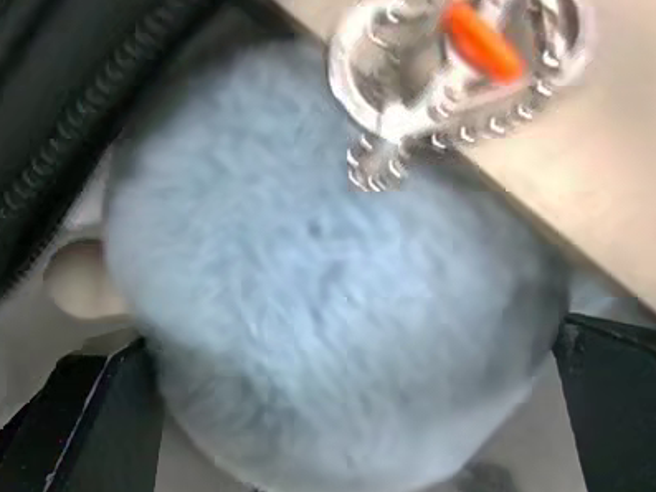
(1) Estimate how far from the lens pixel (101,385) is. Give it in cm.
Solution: 7.6 cm
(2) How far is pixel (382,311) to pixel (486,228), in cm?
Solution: 1.7 cm
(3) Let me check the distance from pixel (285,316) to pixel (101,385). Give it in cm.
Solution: 2.4 cm
